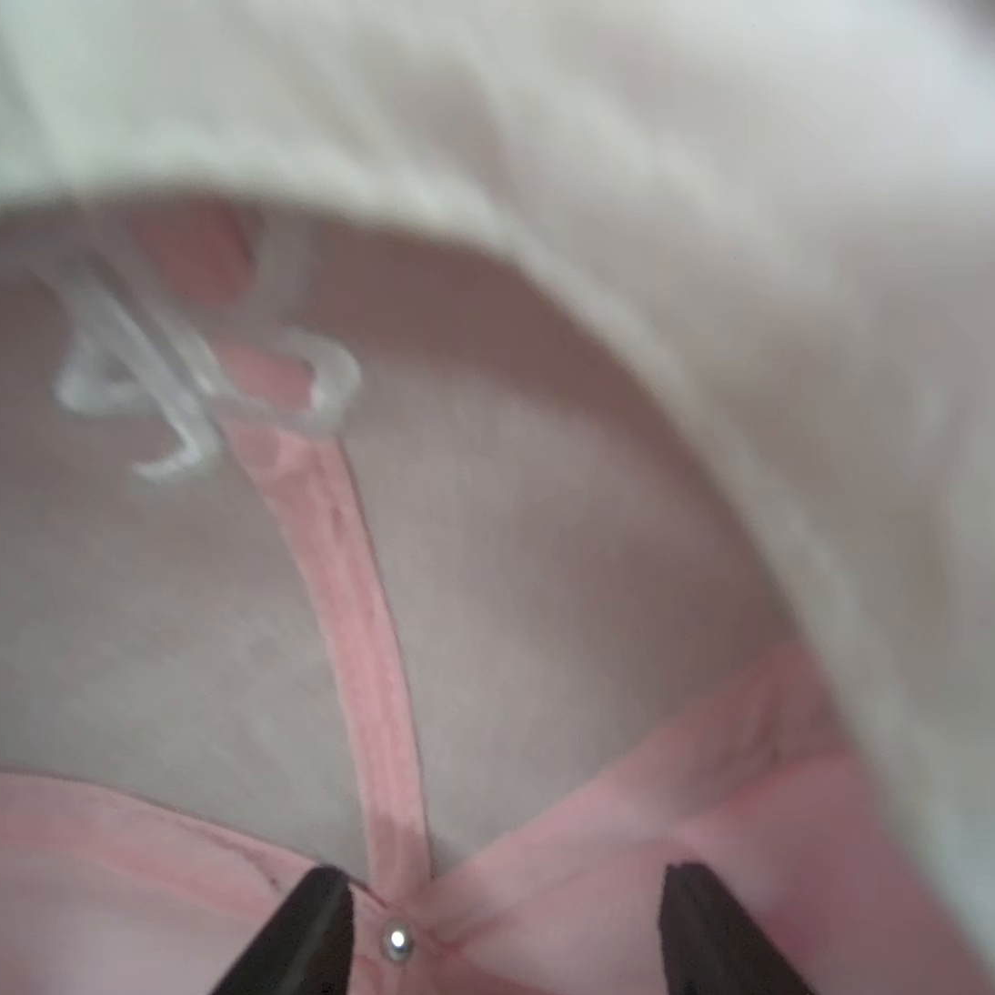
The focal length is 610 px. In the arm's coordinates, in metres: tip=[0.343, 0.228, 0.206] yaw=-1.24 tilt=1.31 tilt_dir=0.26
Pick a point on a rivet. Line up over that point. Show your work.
Rivet: pixel (397, 937)
Going straight down, the gripper lands at: (452, 955)
Error right in the picture ≈ -0.011 m
Error up in the picture ≈ 0.003 m
Picture right, in the arm's axes = (cos(yaw), sin(yaw)) = (cos(-1.24), sin(-1.24)) = (0.325, -0.946)
Picture up, in the arm's axes = (-sin(yaw), cos(yaw)) = (0.946, 0.325)
Move = error right · picture right + error up · picture up = -0.011 · (0.325, -0.946) + 0.003 · (0.946, 0.325) = (-0.001, 0.011) m
Target = tip + move = (0.343, 0.228) + (-0.001, 0.011) = (0.342, 0.239) m
Length of the move = √((-0.001)² + 0.011²) = 0.011 m
Lined up before the move (within 0.02 m)? 0.011 < 0.02, so yes
